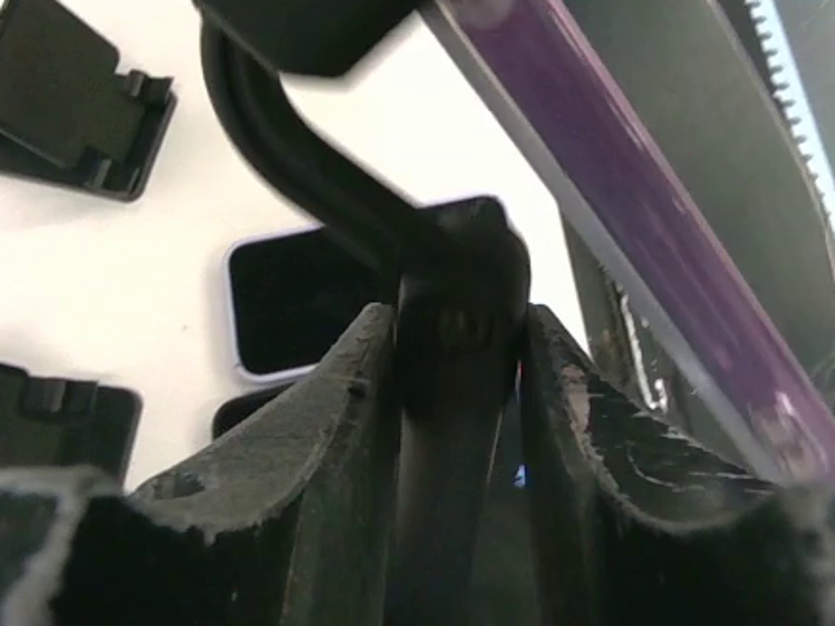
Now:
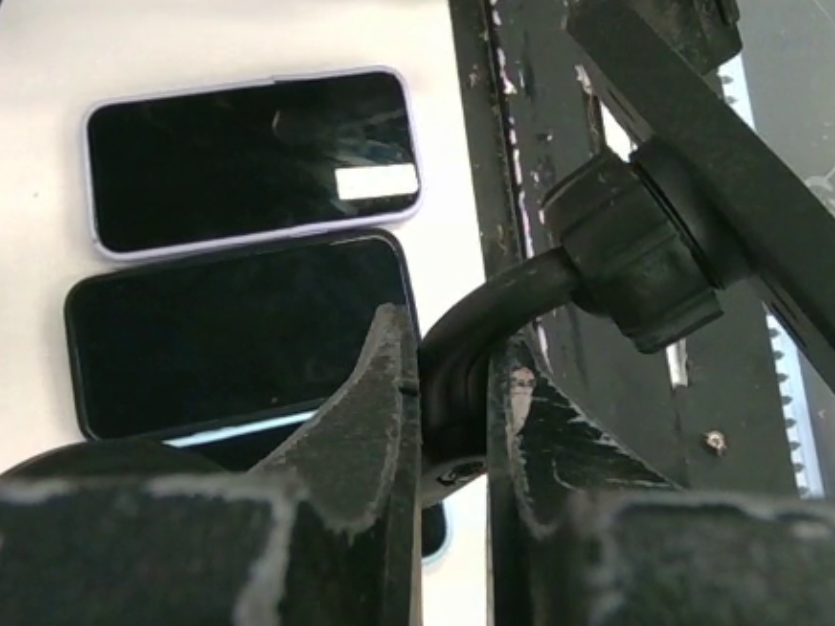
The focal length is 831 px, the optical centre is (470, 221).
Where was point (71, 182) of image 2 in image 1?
[215, 315]
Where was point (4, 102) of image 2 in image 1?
[158, 248]
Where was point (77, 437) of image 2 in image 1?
hidden
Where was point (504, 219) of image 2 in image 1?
[609, 323]
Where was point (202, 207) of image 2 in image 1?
[329, 330]
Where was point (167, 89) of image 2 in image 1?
[295, 226]
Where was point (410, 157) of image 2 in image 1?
hidden
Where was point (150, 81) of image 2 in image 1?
[280, 220]
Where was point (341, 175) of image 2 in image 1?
hidden
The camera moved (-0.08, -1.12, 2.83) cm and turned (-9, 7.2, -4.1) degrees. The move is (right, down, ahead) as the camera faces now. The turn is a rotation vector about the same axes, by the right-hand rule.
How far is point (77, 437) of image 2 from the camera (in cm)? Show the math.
Match in image 1: hidden, so can't triangulate
Estimated depth ≈ 36.0 cm
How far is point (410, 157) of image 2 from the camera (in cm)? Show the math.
Match in image 1: hidden, so can't triangulate
Estimated depth ≈ 39.2 cm
